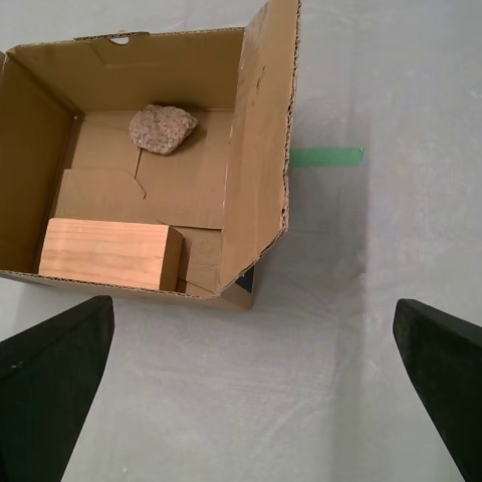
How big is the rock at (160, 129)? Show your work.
Actual size ≈ 4.9 cm
Endpoints: (153, 153), (169, 105)
Size in the image = √((169 − 153)² + (153 − 105)²) = 51 px
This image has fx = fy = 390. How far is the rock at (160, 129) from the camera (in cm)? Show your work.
Distance = focal length × actual size ÷ size in the image = 390 × 4.9 ÷ 51 = 37.5 cm
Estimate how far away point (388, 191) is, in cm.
33.4
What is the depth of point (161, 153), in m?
0.39
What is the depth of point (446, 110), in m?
0.34
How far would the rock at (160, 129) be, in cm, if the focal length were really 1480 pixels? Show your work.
Distance = focal length × actual size ÷ size in the image = 1480 × 4.9 ÷ 51 = 142.2 cm
